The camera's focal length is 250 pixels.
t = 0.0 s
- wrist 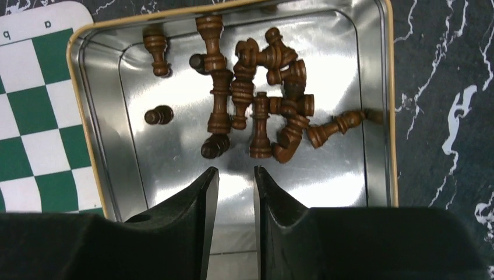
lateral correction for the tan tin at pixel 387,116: right
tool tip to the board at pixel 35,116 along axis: 0.073 m
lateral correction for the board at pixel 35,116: left
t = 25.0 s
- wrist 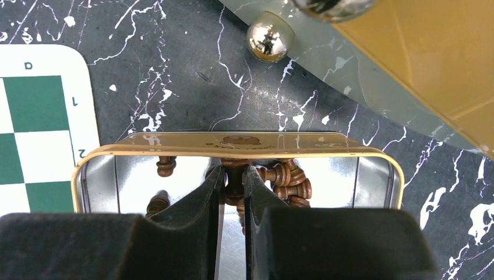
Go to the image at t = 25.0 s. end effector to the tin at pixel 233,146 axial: 0.008 m
